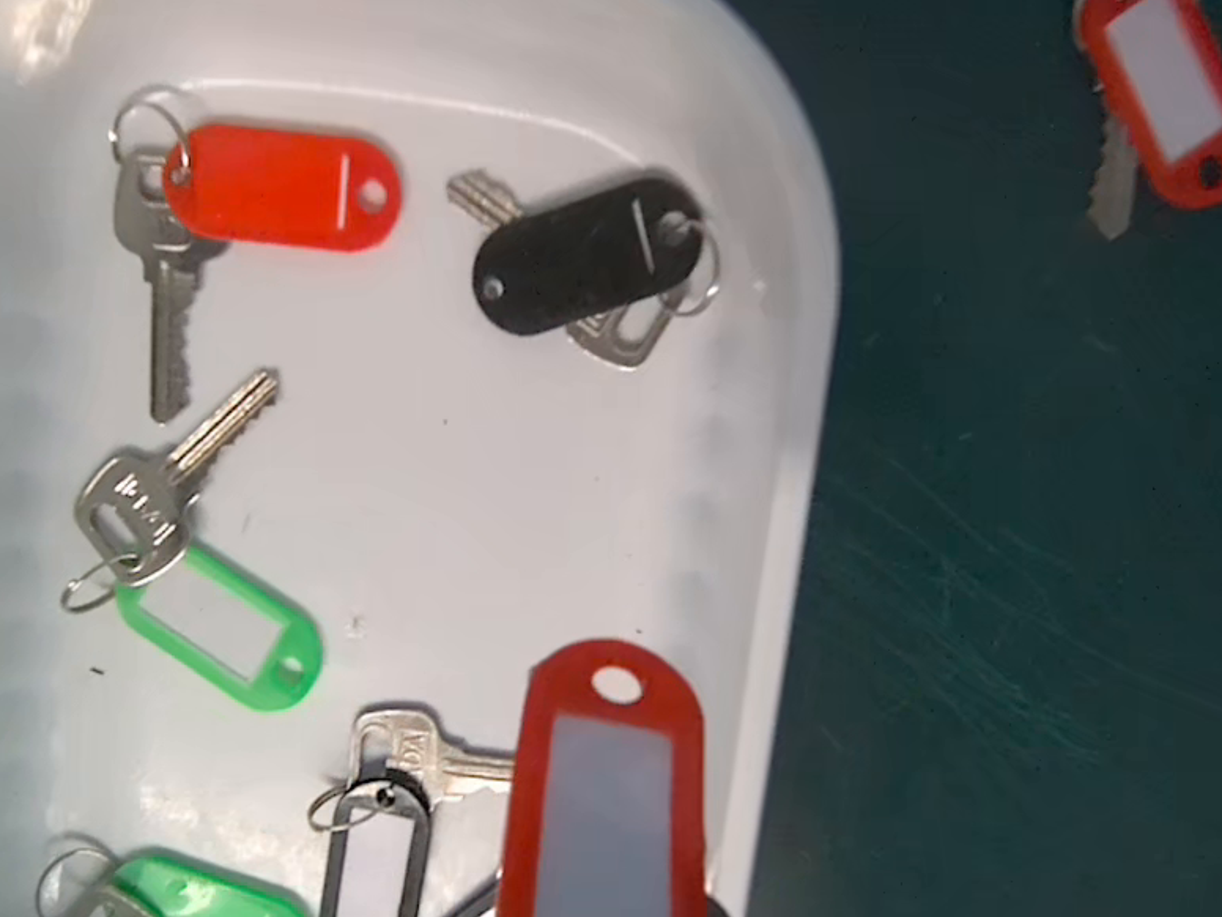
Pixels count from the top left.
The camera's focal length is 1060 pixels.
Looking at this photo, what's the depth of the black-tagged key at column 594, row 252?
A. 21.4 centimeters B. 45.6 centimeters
A.
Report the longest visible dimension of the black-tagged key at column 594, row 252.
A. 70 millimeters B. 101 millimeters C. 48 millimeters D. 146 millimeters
C.
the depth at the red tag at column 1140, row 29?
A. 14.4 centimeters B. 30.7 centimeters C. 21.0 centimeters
C.
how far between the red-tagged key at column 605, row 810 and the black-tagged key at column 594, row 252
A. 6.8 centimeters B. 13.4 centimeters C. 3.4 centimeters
B.
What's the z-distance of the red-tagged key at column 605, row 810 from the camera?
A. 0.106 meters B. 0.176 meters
A.
